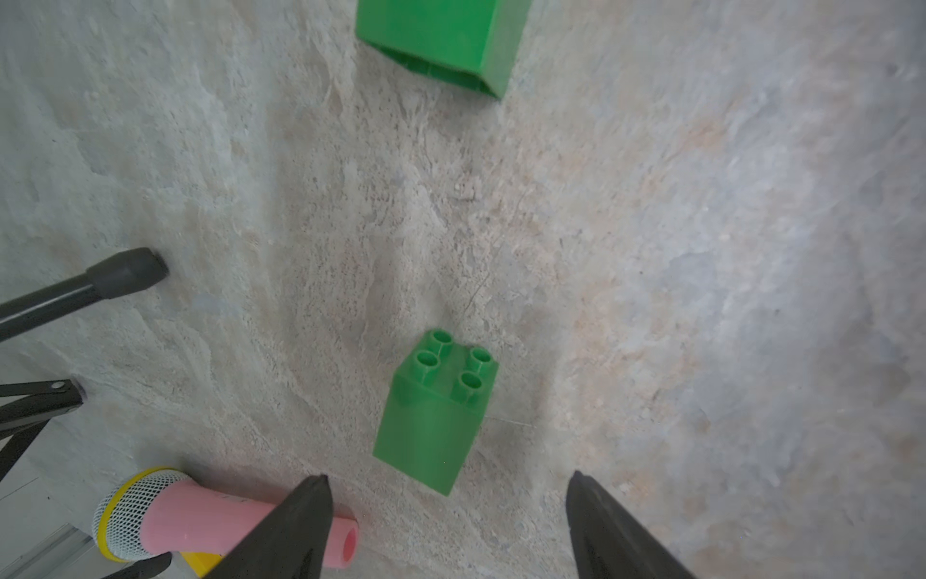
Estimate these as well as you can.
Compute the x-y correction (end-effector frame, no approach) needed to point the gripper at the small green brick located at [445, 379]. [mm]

2 mm to the left / 18 mm up

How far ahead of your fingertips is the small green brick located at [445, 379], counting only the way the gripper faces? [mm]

24 mm

